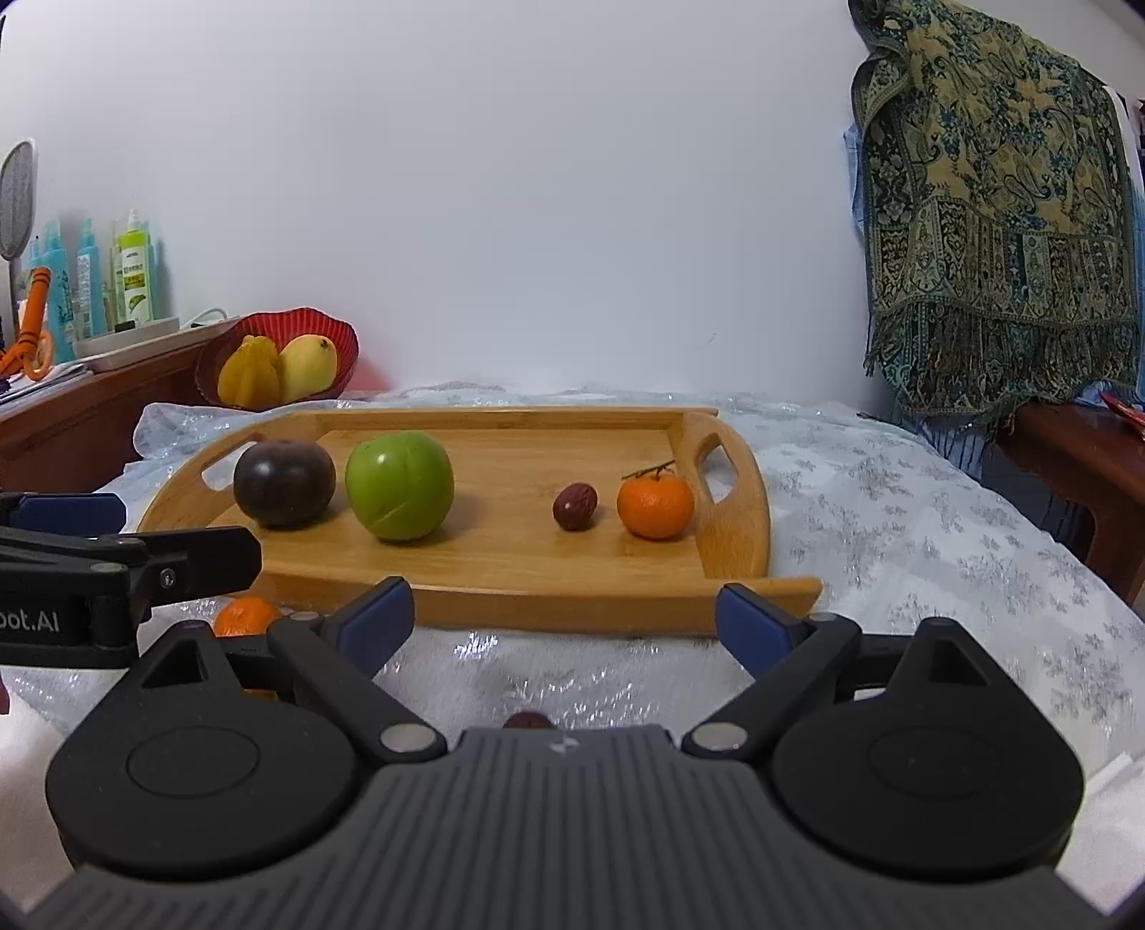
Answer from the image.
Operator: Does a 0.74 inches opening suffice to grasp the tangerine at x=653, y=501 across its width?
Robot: No
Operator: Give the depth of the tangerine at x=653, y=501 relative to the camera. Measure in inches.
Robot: 10.5 inches
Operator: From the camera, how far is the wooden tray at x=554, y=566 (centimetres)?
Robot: 25.6 centimetres
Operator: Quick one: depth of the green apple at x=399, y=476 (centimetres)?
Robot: 25.1 centimetres
